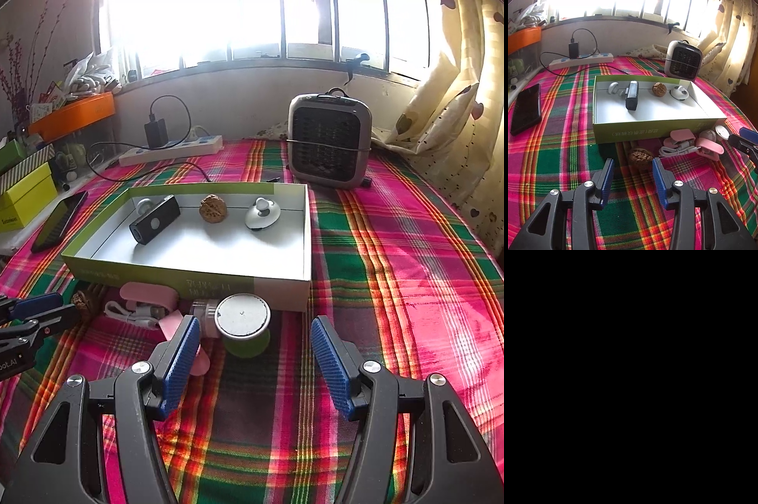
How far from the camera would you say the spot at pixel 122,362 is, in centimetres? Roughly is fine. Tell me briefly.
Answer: Roughly 14 cm from the viewpoint.
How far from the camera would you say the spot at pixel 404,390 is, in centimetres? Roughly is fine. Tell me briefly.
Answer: Roughly 6 cm from the viewpoint.
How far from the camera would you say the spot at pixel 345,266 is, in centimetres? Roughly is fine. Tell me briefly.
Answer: Roughly 21 cm from the viewpoint.
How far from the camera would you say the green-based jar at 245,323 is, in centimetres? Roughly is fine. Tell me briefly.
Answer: Roughly 14 cm from the viewpoint.
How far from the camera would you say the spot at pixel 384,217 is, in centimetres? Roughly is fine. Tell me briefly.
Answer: Roughly 27 cm from the viewpoint.
